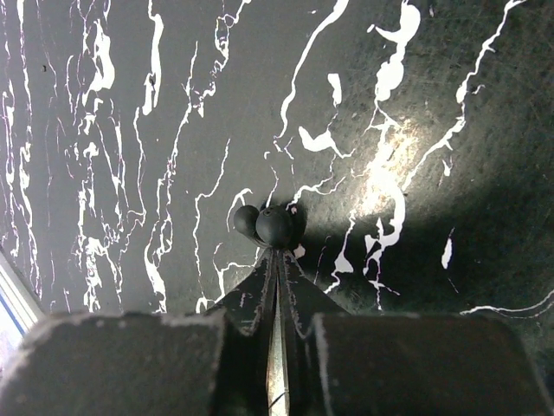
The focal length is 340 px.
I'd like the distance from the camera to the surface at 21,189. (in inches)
13.7

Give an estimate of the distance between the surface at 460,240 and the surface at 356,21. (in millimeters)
80

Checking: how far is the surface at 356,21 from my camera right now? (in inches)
4.5

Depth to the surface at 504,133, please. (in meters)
0.095

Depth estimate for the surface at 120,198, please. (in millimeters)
230

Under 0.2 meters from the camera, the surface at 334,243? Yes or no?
Yes.

